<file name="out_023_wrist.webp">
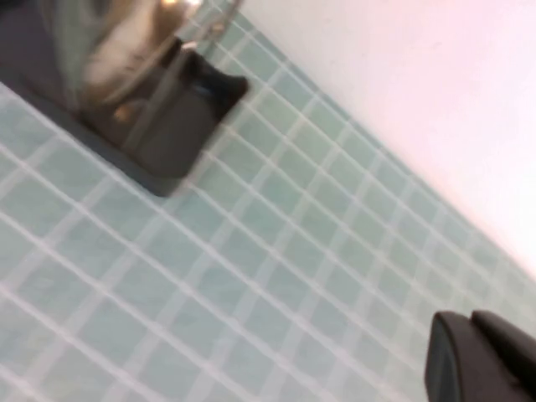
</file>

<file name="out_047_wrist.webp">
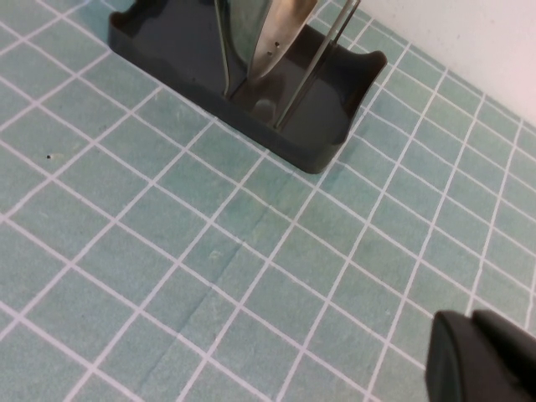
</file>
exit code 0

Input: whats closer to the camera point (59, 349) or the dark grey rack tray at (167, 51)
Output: Point (59, 349), by the look of it.
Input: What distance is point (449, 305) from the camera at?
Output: Maybe 376 mm.
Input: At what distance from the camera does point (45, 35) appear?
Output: Depth: 385 mm.
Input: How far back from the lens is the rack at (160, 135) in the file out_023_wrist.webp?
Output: About 441 mm from the camera.
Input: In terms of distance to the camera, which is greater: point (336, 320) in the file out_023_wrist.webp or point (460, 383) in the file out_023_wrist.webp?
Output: Probably point (336, 320) in the file out_023_wrist.webp.
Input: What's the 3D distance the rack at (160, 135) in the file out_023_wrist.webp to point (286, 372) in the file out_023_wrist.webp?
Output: About 225 mm.
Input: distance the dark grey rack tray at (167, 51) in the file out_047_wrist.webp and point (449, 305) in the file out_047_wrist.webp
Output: Close to 297 mm.
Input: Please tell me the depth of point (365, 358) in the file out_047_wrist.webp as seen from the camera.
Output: Maybe 330 mm.
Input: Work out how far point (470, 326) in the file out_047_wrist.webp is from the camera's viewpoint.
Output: Roughly 106 mm from the viewpoint.
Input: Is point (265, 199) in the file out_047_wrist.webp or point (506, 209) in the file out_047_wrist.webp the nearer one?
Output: Going with point (265, 199) in the file out_047_wrist.webp.
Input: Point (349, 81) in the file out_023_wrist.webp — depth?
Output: Maybe 549 mm.
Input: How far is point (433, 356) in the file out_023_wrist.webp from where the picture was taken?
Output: I'd estimate 114 mm.
